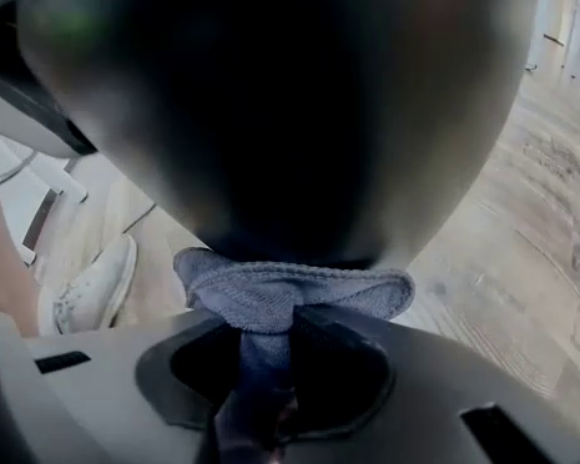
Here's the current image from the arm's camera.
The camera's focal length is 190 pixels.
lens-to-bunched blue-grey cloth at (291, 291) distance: 0.09 metres
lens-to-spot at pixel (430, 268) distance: 0.19 metres
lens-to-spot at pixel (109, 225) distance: 0.38 metres
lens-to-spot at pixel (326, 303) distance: 0.10 metres
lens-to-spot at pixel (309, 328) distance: 0.08 metres
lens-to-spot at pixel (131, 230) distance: 0.35 metres
